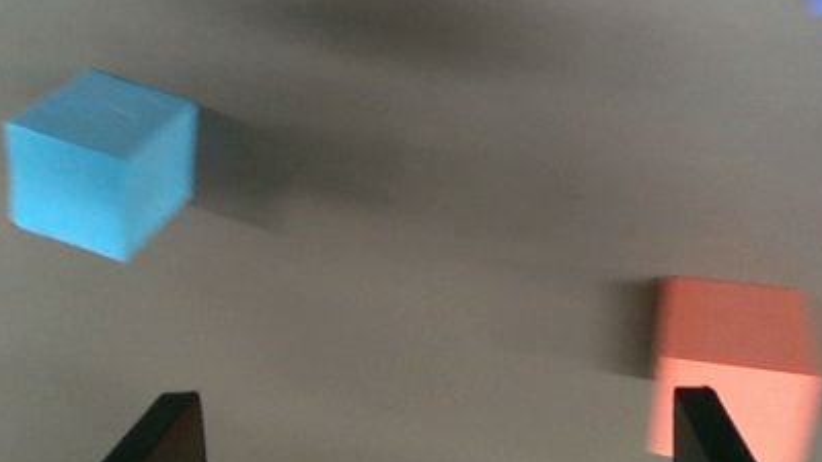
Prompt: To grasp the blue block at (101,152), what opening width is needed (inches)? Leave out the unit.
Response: 3.6

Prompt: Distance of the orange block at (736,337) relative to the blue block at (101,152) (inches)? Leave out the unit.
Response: 11.6

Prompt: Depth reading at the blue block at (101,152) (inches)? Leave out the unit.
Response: 14.0

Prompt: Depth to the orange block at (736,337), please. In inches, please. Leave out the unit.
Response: 13.9

